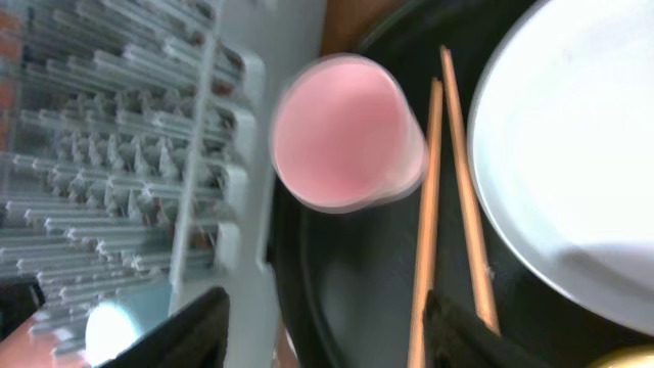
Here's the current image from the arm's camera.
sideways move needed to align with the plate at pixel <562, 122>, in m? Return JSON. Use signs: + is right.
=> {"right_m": 0.135}
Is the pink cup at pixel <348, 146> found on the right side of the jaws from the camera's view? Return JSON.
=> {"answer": true}
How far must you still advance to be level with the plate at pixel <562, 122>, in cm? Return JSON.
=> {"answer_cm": 11.4}
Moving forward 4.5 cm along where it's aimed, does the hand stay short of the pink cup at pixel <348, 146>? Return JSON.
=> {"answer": true}
